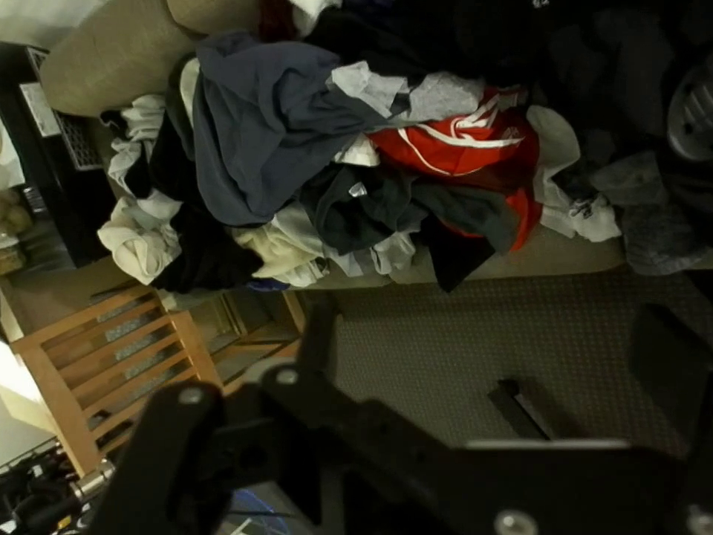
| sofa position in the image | (112,64) |
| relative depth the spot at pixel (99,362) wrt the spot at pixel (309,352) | 1658 mm |
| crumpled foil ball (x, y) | not in view |
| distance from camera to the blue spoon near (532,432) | not found |
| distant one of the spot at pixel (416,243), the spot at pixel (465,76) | the spot at pixel (416,243) |
